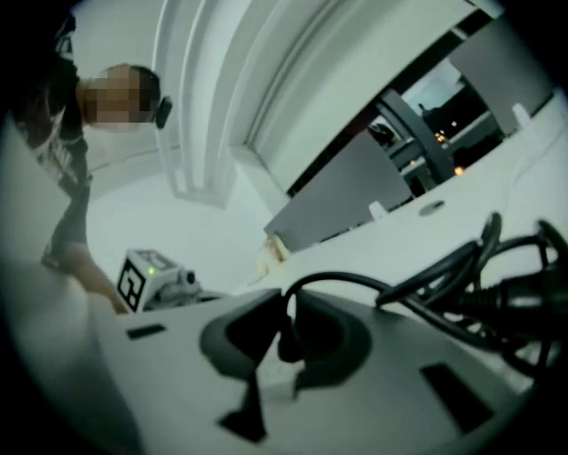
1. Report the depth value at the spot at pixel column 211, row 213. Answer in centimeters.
I'd estimate 149.0cm.
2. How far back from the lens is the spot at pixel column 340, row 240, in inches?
19.2in from the camera.
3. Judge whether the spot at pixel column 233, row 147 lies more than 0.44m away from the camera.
yes
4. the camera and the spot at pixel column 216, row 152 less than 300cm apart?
yes
